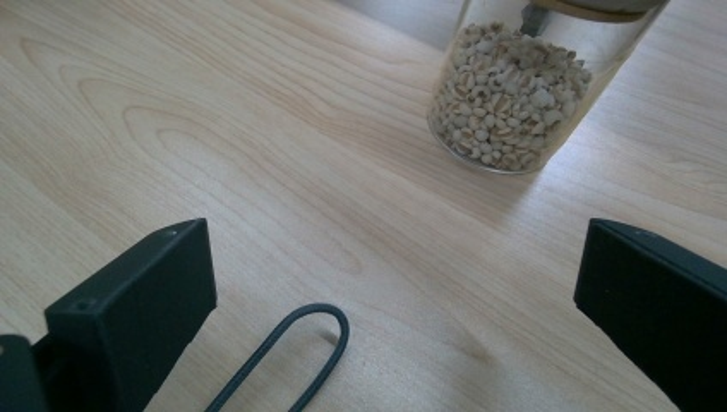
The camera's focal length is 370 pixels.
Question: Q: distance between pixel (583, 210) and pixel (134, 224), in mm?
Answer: They're about 167 millimeters apart.

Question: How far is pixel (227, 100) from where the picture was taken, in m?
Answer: The camera is 0.163 meters from pixel (227, 100).

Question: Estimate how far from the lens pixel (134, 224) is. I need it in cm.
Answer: It's 12.1 centimeters away.

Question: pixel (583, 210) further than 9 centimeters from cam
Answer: yes

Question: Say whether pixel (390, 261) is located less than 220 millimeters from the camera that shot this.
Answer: yes

